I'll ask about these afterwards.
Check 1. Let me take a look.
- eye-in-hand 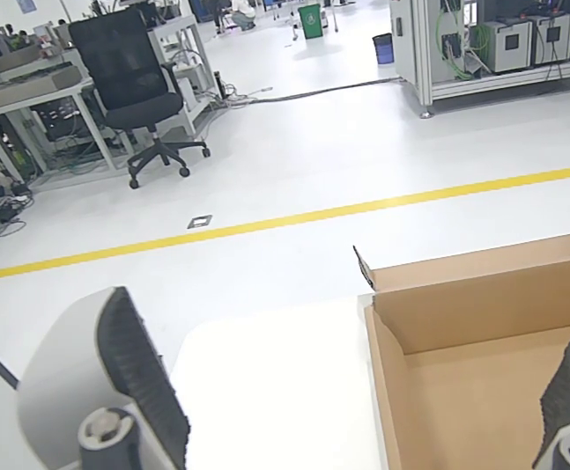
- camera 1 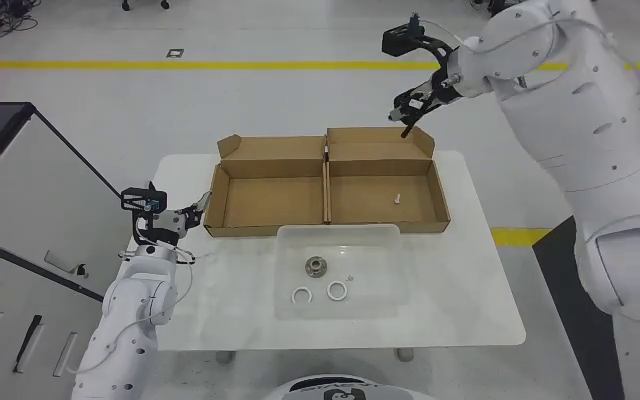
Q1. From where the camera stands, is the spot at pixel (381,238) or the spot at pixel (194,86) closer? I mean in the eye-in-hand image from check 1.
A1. spot at pixel (381,238)

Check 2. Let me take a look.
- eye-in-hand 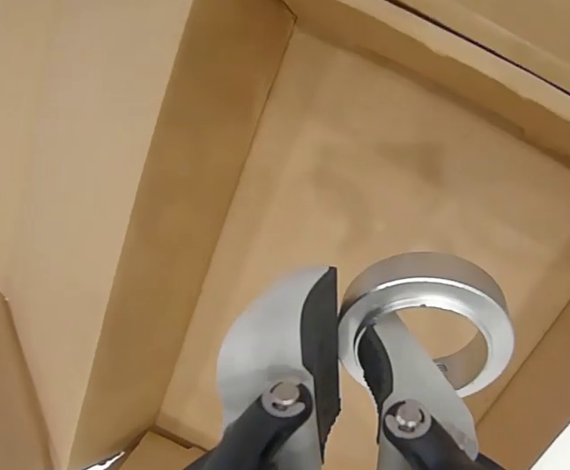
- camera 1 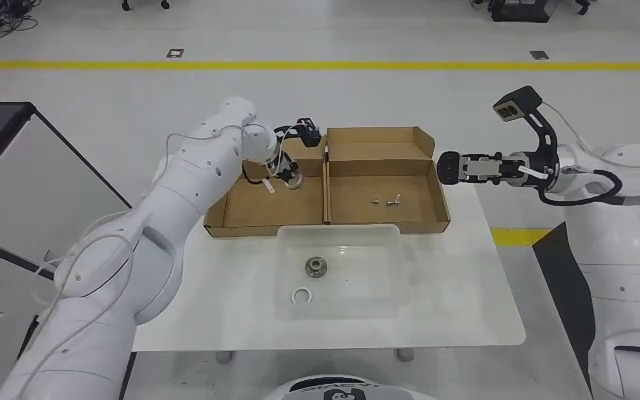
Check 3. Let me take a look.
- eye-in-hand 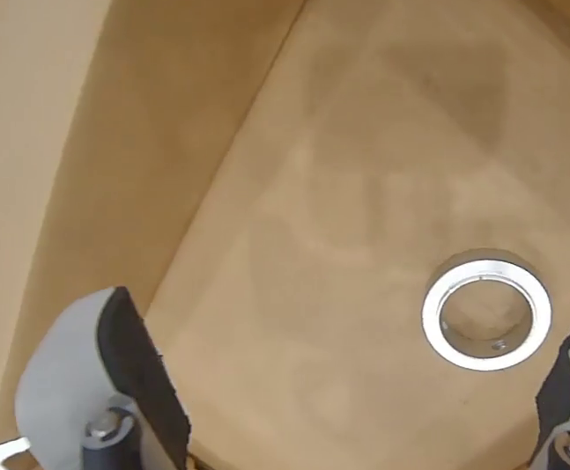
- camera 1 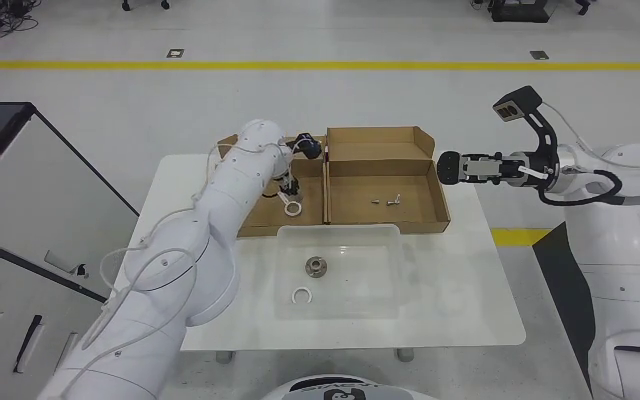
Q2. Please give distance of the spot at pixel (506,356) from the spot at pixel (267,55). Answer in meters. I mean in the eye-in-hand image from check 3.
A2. 0.15

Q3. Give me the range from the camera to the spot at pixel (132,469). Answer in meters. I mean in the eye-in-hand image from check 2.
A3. 0.29

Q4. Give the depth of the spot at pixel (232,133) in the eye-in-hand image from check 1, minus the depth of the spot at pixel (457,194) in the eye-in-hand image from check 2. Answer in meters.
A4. 3.46

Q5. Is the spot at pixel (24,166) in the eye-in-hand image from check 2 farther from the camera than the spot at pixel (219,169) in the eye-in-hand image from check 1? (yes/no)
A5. No

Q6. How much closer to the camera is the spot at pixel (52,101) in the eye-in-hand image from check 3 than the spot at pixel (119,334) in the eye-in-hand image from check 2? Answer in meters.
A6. 0.10

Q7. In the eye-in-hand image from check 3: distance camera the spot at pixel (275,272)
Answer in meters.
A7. 0.20

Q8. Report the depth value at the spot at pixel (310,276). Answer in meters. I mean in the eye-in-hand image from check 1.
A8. 1.77

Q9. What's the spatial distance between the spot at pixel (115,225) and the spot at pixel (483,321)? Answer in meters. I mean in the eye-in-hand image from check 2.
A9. 0.18

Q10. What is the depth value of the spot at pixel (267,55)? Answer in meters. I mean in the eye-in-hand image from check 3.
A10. 0.16

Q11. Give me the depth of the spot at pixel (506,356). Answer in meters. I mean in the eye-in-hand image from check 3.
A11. 0.15

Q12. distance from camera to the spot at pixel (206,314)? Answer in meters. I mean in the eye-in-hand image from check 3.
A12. 0.22

